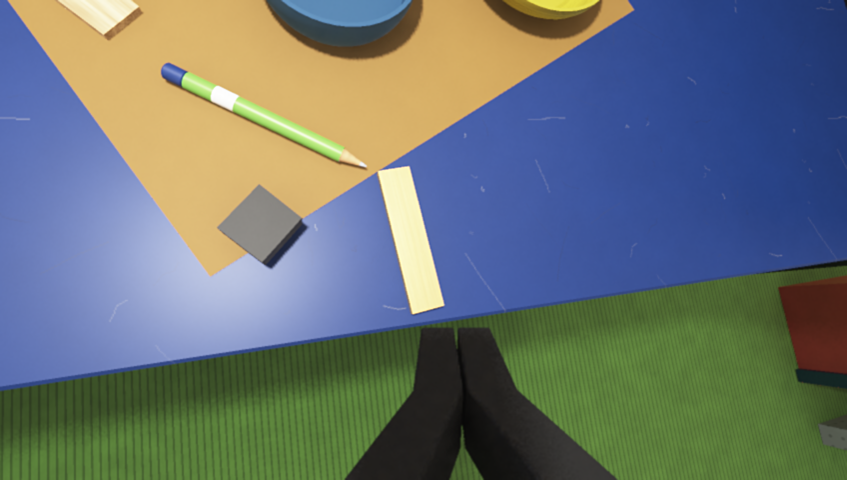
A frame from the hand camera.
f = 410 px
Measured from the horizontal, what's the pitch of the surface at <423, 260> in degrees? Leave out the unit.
0
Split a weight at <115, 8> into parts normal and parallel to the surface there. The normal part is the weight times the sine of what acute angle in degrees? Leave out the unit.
90
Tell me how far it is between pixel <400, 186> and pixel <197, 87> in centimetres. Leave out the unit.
12
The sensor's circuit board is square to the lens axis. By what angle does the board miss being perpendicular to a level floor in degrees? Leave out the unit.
71
